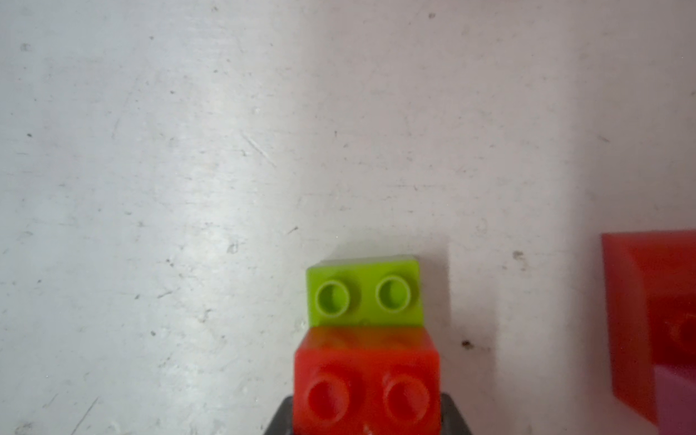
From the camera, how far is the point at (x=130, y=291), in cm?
13.4 cm
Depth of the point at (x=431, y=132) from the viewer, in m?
0.125 m
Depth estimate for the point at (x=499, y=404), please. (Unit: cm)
12.0 cm
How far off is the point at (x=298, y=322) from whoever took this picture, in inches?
5.0 in
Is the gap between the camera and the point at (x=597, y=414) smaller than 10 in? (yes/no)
yes
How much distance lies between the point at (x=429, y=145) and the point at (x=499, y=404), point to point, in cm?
8.2 cm
